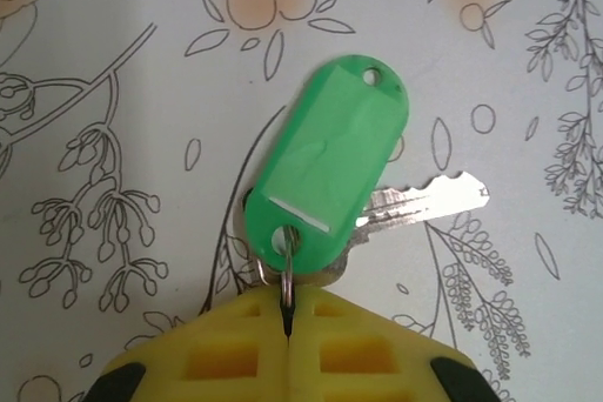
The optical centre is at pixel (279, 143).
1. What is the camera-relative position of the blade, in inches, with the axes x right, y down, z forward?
(1.3, 0.5, 3.9)
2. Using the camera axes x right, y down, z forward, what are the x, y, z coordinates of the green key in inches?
(0.4, 0.2, 3.7)
